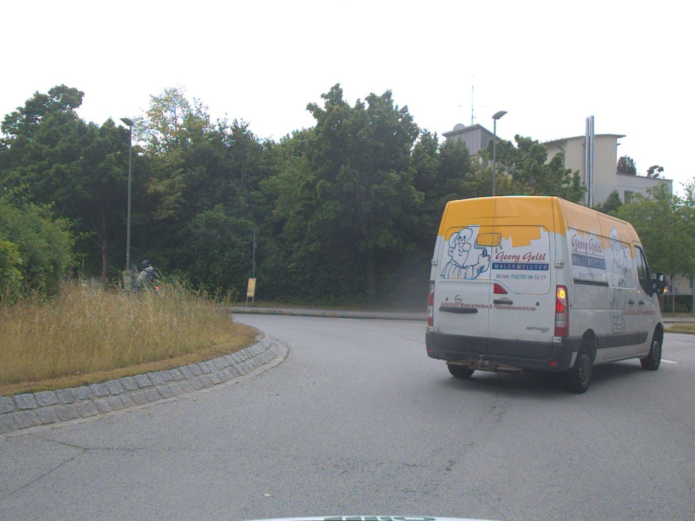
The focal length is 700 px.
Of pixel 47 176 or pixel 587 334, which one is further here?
pixel 47 176

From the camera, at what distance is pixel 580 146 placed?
52392 mm

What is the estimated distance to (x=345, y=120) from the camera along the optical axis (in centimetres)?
2948

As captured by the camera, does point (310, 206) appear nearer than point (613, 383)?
No

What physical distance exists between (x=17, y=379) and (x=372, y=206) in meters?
23.0

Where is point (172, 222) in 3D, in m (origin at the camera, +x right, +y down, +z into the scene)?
(-10.06, -2.06, 40.30)

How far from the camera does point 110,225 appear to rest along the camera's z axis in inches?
1560

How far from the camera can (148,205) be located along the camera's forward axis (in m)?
37.2

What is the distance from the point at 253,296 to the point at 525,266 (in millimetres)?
23238

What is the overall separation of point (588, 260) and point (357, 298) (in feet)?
74.5

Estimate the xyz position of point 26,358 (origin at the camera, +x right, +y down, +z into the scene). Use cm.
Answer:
(-340, 99, 741)

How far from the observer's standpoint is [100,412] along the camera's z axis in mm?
6843

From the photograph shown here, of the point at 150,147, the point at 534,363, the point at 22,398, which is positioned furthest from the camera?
the point at 150,147

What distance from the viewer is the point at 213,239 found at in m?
33.3

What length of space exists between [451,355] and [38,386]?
4.99 metres

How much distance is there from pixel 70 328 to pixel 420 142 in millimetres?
26870

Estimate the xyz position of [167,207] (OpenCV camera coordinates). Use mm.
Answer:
(-9539, -2664, 37204)

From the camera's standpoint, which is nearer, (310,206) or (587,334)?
(587,334)

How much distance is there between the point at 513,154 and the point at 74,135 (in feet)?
72.0

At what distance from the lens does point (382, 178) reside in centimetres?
2949

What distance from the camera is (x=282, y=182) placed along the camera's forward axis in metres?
32.4

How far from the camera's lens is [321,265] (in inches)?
1275

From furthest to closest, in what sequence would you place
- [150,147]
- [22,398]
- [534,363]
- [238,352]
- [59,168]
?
[150,147] > [59,168] > [238,352] > [534,363] > [22,398]
